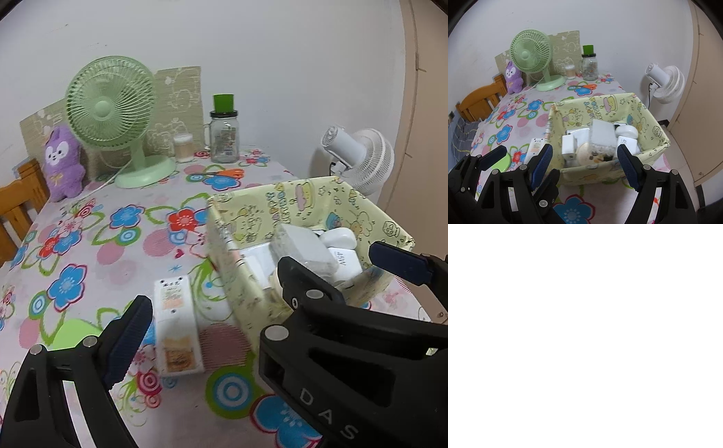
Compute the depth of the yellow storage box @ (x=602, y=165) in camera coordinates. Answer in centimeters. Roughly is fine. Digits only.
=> 12
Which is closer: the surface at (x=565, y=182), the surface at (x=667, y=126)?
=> surface at (x=565, y=182)
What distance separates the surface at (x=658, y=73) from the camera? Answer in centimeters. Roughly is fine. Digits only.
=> 48
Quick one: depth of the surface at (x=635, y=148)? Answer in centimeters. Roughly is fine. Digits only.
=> 20
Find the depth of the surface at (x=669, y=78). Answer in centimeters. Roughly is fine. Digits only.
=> 47
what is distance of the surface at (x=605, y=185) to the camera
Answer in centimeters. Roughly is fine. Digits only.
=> 18
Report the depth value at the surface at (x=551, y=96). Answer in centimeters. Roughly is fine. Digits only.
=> 45
